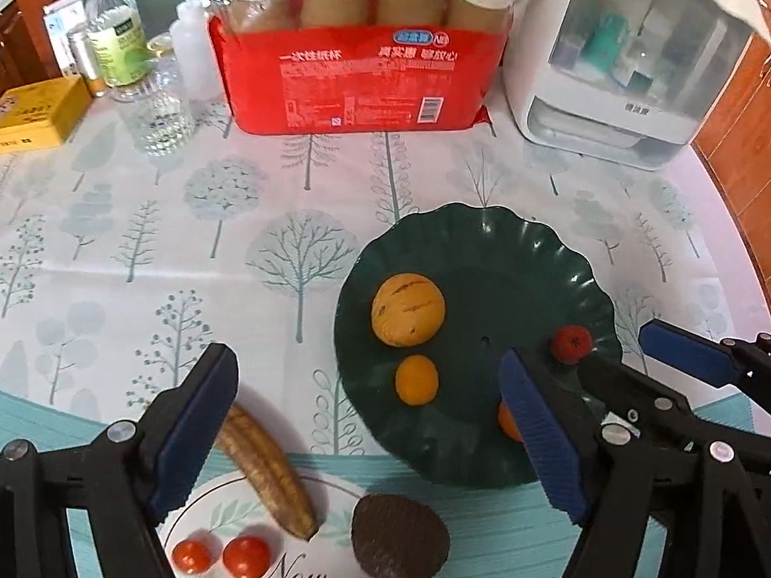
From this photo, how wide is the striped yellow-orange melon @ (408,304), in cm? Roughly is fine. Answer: 5 cm
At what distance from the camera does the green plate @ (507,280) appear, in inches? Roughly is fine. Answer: 14 in
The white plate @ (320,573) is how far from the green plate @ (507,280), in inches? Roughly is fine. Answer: 11 in
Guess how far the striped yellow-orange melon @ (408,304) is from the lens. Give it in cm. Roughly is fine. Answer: 28 cm
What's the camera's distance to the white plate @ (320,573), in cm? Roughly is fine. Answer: 22 cm
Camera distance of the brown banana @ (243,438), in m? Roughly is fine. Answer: 0.24 m
